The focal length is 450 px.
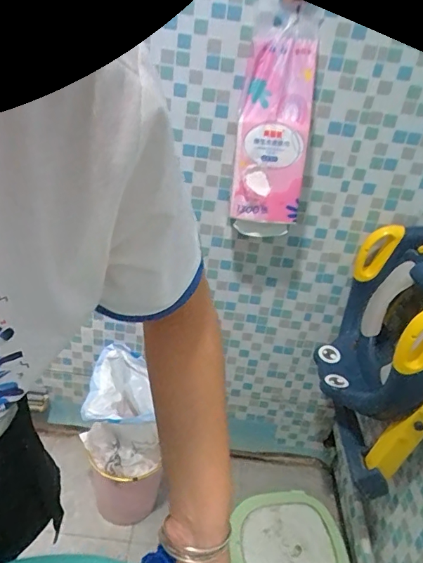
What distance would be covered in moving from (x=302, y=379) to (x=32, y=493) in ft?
2.914

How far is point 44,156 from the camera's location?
0.776 ft

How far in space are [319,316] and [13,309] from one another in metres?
1.004

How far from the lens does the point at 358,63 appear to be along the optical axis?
0.923 meters

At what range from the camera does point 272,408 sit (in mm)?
1376

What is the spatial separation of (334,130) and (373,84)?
117mm

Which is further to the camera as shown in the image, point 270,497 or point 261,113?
point 270,497

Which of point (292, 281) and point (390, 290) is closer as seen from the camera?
point (390, 290)

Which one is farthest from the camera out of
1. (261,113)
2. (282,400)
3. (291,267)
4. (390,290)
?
(282,400)

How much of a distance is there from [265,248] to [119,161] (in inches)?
35.38

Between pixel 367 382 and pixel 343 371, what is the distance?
8.2 centimetres

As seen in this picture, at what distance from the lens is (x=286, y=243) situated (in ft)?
3.679

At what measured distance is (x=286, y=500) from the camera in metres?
1.165

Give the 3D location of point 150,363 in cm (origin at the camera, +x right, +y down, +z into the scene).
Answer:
(-6.1, 8.2, 44.8)

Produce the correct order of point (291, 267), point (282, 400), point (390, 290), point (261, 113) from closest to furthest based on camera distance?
point (261, 113), point (390, 290), point (291, 267), point (282, 400)

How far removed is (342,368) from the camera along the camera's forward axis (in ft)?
3.694

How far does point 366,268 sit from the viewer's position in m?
1.074

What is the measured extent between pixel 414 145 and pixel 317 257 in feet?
1.079

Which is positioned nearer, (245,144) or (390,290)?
(245,144)

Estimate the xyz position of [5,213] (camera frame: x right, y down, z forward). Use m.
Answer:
(-0.110, -0.036, 0.241)

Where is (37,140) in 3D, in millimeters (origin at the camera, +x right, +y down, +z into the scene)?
(-90, -73, 233)

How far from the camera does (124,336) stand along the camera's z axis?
4.174 feet

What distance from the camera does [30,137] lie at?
23.1cm
